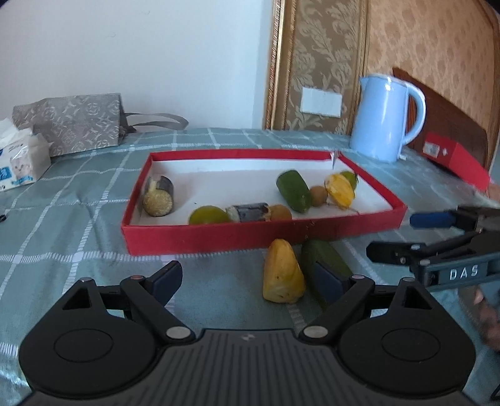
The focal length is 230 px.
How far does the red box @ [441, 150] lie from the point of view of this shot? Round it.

The red box @ [441, 150] sits about 0.58 meters away.

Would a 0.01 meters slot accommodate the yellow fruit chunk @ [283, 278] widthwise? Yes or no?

no

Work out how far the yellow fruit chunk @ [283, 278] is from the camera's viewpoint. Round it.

The yellow fruit chunk @ [283, 278] sits about 0.15 meters away.

